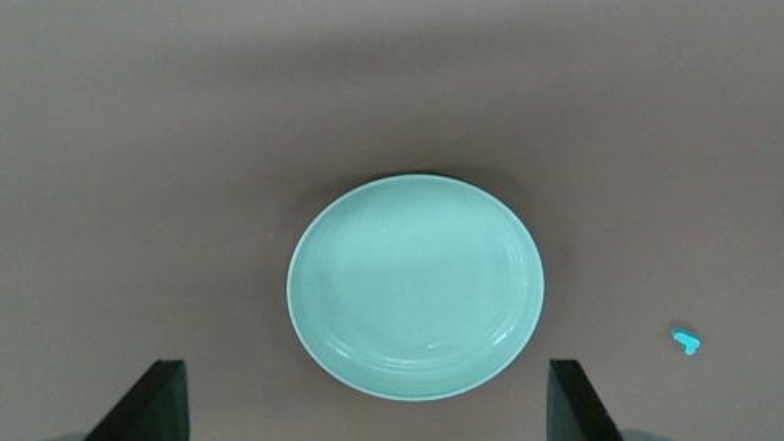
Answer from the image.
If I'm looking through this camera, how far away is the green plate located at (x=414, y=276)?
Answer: I'd say 0.488m.
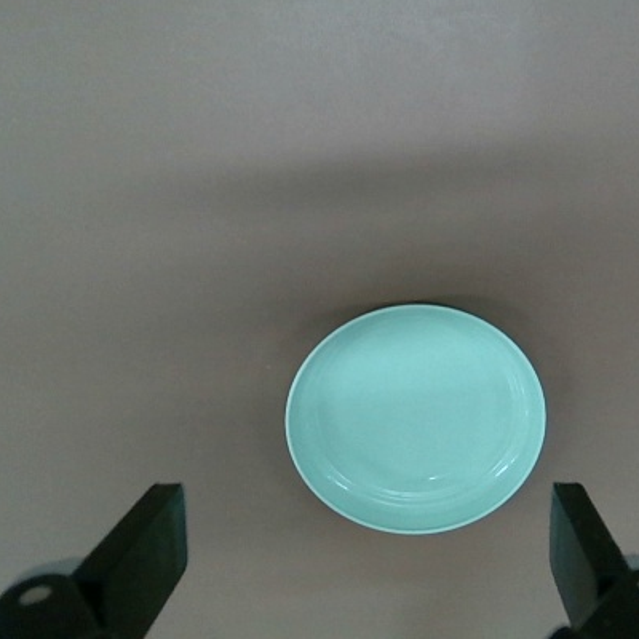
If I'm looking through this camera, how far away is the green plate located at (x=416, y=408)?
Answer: I'd say 0.489m.
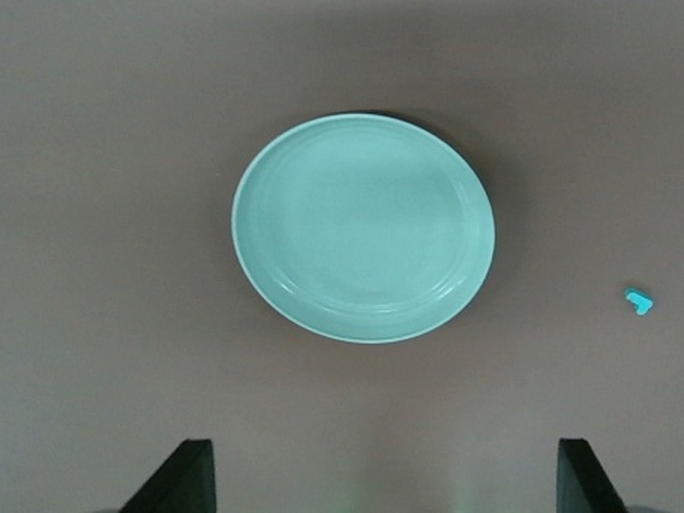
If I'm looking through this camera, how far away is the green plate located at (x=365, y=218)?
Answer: I'd say 0.455m.
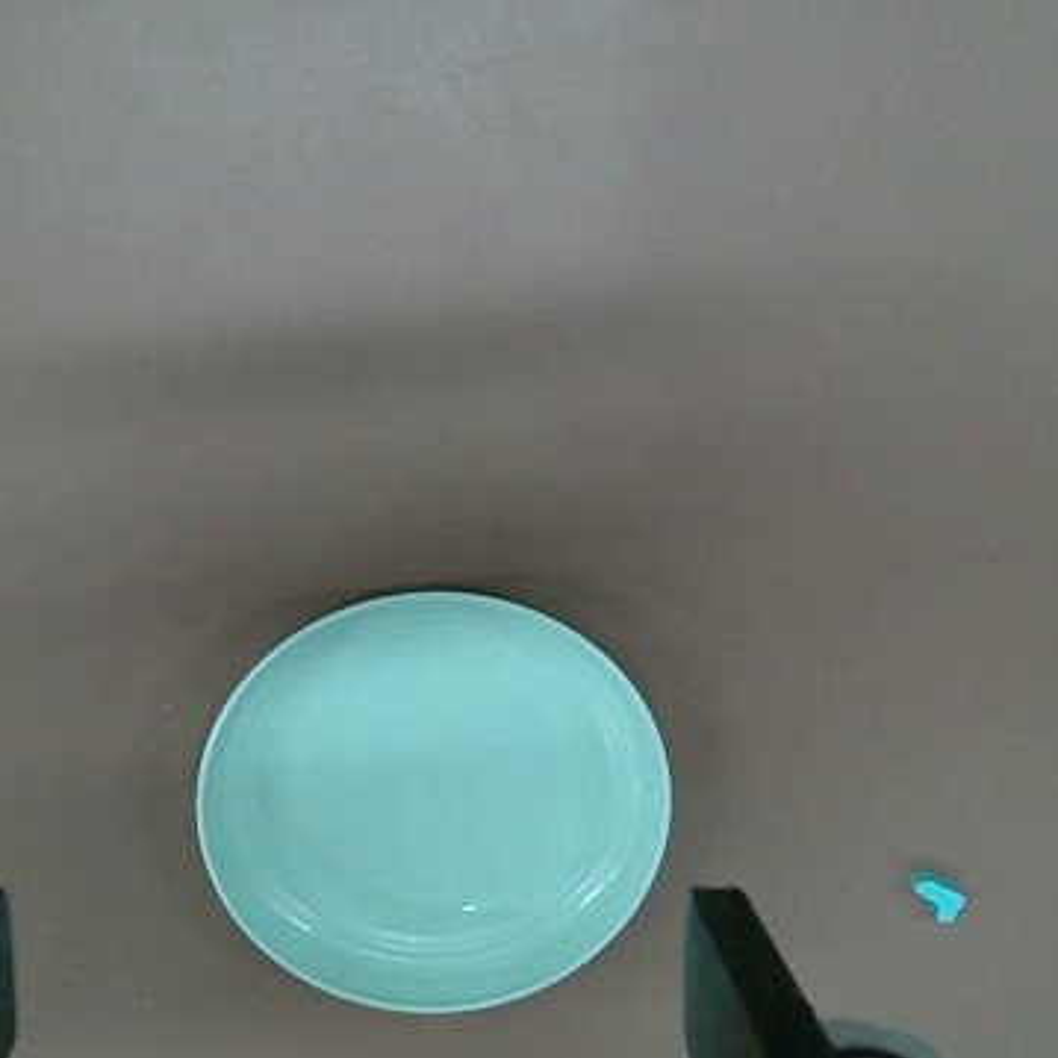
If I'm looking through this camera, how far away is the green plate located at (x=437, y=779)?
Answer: I'd say 0.493m.
